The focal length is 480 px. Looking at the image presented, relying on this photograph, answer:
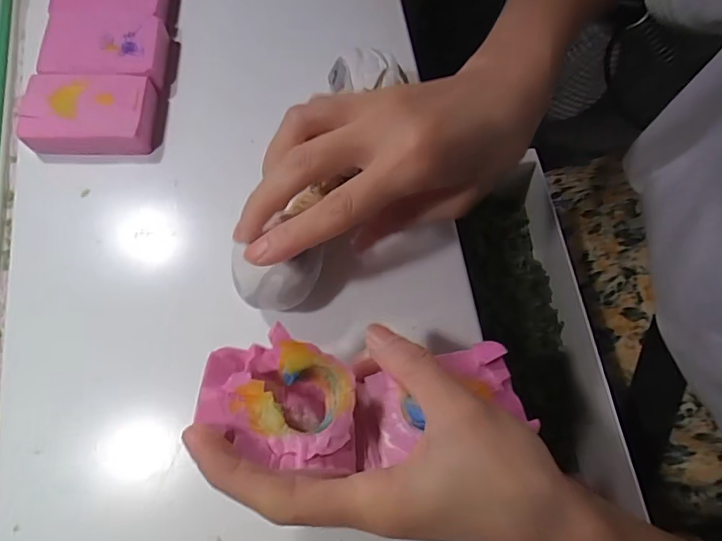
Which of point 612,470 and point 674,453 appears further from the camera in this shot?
point 674,453

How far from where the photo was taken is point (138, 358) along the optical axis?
2.292ft

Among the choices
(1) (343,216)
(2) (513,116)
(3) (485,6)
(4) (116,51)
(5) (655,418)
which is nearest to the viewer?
(1) (343,216)

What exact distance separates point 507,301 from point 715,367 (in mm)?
128

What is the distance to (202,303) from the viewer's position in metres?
0.75

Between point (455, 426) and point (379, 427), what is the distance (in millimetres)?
44

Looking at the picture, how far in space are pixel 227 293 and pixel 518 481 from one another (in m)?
0.65

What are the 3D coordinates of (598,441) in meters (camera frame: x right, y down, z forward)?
(0.160, 0.115, 0.325)

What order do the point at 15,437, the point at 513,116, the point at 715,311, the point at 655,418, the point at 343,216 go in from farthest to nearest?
1. the point at 15,437
2. the point at 655,418
3. the point at 715,311
4. the point at 513,116
5. the point at 343,216

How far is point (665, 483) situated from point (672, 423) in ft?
0.19

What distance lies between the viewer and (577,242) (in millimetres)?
398

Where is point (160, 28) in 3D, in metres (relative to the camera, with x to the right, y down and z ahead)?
(-0.128, -0.154, 0.308)

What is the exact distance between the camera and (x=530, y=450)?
0.18 m

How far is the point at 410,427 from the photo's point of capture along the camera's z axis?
0.21 meters

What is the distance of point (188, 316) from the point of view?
2.425 feet

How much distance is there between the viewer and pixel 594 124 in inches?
23.88

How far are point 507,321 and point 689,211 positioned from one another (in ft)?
0.43

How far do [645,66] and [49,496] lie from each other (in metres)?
0.91

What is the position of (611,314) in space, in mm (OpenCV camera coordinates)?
(186, 33, 360)

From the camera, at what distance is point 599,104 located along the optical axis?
595 mm

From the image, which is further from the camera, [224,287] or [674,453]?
[224,287]

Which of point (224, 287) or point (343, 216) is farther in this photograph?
point (224, 287)

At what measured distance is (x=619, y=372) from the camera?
14.04 inches
